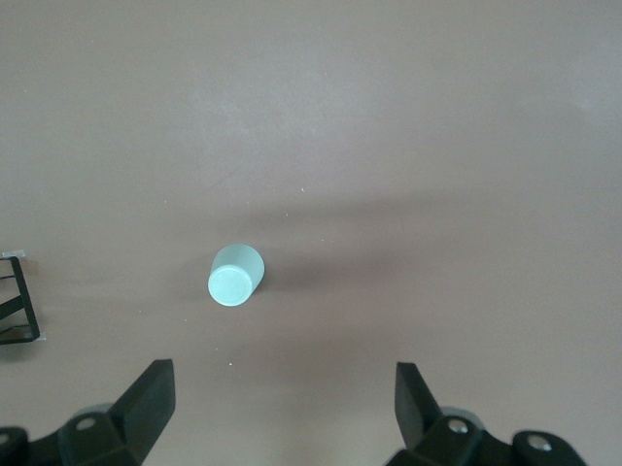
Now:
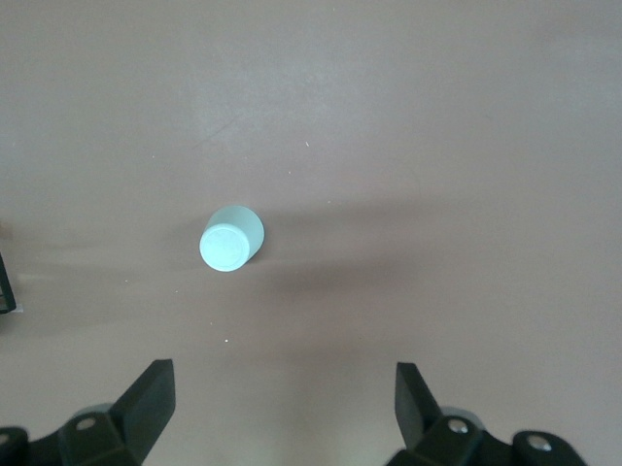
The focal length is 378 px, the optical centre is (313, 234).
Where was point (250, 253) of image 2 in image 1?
[252, 288]
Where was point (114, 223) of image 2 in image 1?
[129, 260]
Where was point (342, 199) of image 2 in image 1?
[334, 237]
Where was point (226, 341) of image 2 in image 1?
[230, 364]
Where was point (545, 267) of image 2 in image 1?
[517, 295]
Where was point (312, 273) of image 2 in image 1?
[307, 303]
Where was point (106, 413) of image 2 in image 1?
on the gripper
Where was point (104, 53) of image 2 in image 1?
[122, 113]
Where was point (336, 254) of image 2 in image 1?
[329, 286]
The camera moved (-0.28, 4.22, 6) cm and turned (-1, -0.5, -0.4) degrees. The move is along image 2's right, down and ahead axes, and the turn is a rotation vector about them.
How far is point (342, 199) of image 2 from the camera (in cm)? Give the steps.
In image 1: (334, 237)
Lens distortion: small
With the camera's turn undone = (334, 237) rotated by (1, 0.5, 0.4) degrees = (337, 231)
Disparity in y = 231 − 199 = 32 px
Pixels from centre = 231 − 234 = -3 px
Depth = (focal length × move down − pixels from centre × move ahead) ÷ disparity = (378 × 4.22 − (-3) × 6) ÷ 32 = (1595.16 − (-18)) ÷ 32 = 1613.16 ÷ 32 = 50.4 cm
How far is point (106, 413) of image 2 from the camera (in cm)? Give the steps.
In image 1: it moves with the camera, so can't triangulate
Estimated depth ≈ 11.8 cm
